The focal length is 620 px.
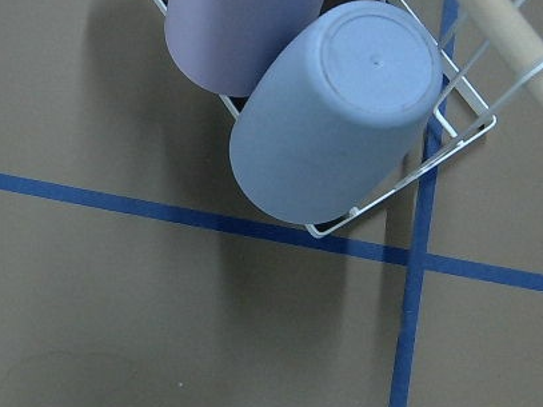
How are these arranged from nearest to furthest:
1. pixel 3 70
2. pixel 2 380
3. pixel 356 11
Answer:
1. pixel 356 11
2. pixel 2 380
3. pixel 3 70

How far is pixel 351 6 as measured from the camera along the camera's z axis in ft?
0.791

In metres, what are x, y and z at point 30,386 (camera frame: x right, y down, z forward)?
(-0.141, 0.107, 0.350)

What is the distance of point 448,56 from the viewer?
40.8cm

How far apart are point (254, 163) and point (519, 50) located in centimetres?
12.3

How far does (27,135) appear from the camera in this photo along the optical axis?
0.377 metres

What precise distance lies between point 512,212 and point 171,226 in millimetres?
209

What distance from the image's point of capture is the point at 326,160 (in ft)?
0.850

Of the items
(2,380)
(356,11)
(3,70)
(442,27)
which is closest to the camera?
(356,11)

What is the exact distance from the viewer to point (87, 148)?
14.90 inches

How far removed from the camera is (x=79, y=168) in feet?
1.233

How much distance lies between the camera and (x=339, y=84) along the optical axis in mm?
235

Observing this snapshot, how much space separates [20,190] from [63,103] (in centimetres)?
6.2

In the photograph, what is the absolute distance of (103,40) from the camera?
392 mm

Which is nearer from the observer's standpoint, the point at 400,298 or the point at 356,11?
the point at 356,11

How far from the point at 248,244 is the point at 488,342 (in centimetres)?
15.2

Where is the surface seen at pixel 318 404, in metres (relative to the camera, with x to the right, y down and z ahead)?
(0.027, 0.117, 0.362)

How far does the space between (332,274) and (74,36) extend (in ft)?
0.738

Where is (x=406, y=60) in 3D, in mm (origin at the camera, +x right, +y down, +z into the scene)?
(51, -54, 240)

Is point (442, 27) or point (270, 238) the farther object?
point (442, 27)

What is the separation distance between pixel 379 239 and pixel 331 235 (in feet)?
0.096

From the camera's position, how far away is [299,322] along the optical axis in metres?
0.370

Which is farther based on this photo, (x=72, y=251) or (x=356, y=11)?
(x=72, y=251)
